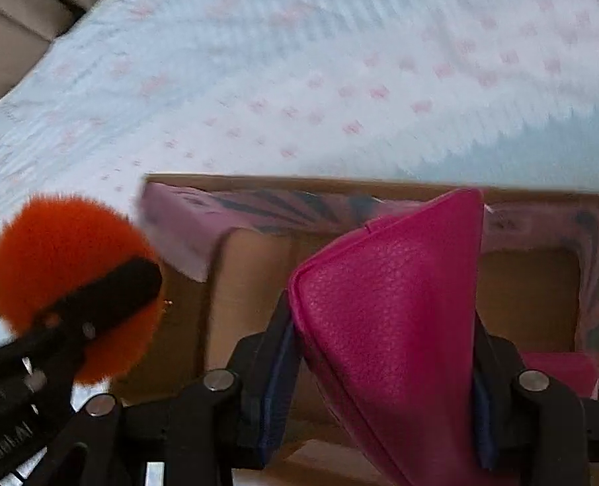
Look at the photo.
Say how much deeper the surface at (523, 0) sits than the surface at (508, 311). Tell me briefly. Around 1.8 inches deeper.
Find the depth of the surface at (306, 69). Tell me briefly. Depth: 14.6 inches.
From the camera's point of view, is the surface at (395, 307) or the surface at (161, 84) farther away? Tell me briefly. Looks like the surface at (161, 84).
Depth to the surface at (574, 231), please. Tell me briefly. About 7.4 inches.
